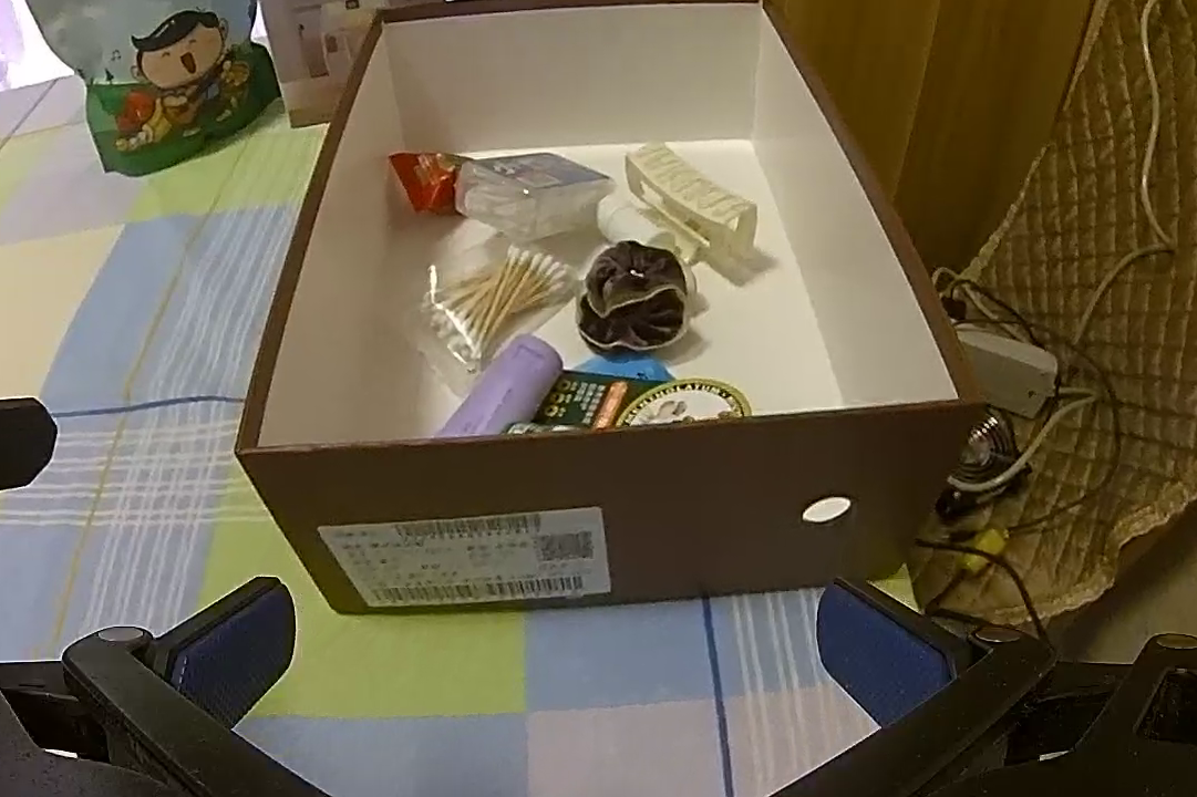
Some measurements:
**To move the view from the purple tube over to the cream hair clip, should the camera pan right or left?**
right

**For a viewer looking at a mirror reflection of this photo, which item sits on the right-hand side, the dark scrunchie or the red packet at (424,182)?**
the red packet

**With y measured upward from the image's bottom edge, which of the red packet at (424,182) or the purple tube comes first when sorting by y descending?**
the red packet

